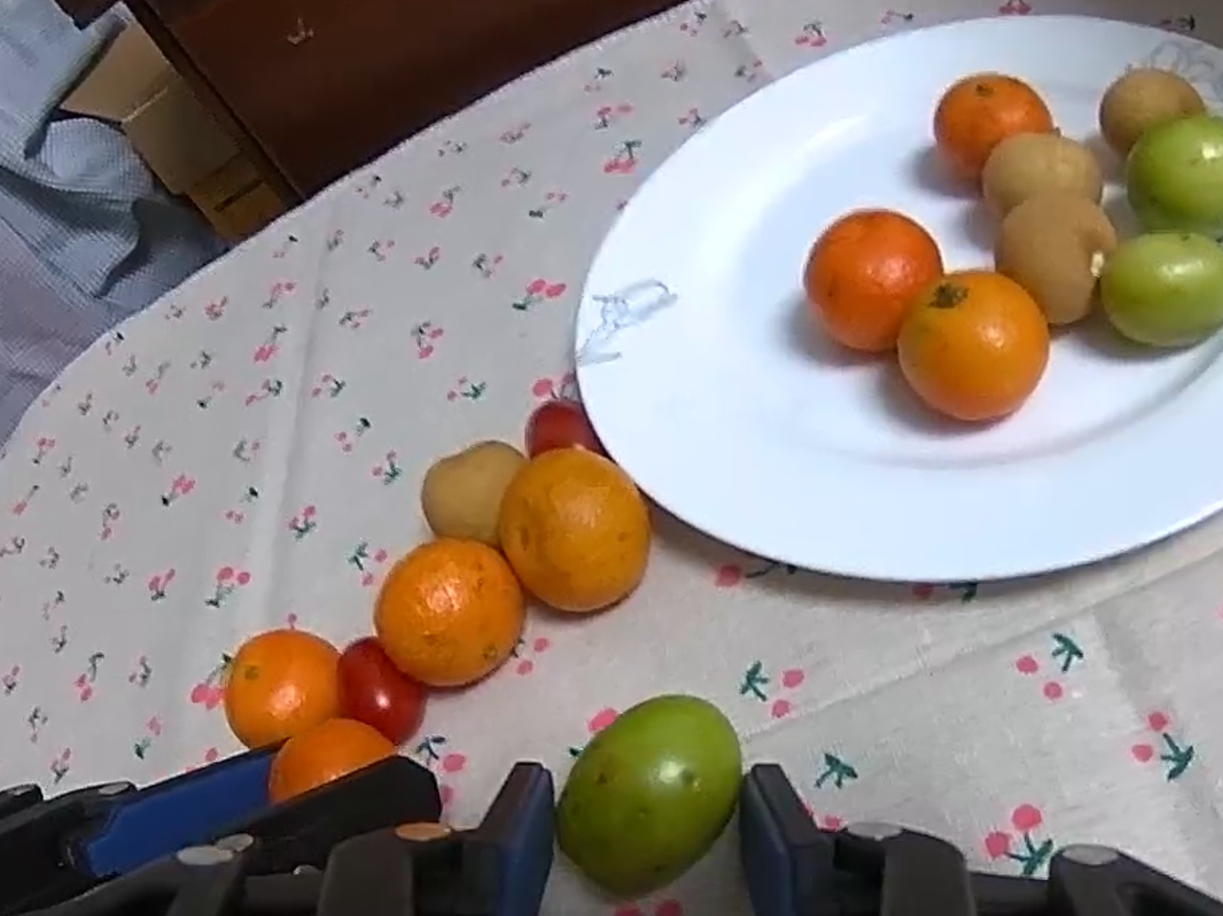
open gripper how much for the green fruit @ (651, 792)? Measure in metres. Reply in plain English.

The green fruit @ (651, 792) has a width of 0.032 m.

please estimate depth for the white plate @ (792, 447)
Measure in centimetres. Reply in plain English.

The range from the camera to the white plate @ (792, 447) is 21.3 cm.

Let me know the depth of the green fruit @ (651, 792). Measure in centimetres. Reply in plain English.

The estimated depth of the green fruit @ (651, 792) from the camera is 14.3 cm.

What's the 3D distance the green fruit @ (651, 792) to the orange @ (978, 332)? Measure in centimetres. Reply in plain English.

A string stretched from the green fruit @ (651, 792) to the orange @ (978, 332) would measure 10.8 cm.

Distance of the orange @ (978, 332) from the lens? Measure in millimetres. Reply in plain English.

The orange @ (978, 332) is at a depth of 183 mm.

